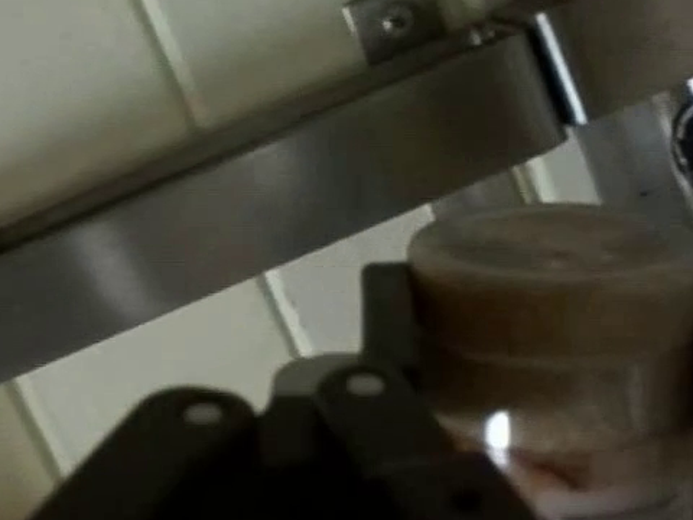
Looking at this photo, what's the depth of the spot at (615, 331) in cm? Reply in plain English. Seen from the camera, the spot at (615, 331) lies at a depth of 15.4 centimetres.
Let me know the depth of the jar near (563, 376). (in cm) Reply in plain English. The jar near (563, 376) is at a depth of 15.7 centimetres.
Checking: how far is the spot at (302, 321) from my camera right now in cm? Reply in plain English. Seen from the camera, the spot at (302, 321) lies at a depth of 31.2 centimetres.
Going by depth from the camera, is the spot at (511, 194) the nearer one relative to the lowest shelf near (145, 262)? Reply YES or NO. NO
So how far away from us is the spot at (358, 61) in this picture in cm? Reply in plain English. Seen from the camera, the spot at (358, 61) lies at a depth of 29.8 centimetres.
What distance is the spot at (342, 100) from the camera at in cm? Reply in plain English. Seen from the camera, the spot at (342, 100) lies at a depth of 22.8 centimetres.
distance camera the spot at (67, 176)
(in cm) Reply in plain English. The depth of the spot at (67, 176) is 30.3 centimetres.
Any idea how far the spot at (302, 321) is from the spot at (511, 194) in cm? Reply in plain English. Measured in 3D, the distance from the spot at (302, 321) to the spot at (511, 194) is 7.1 centimetres.
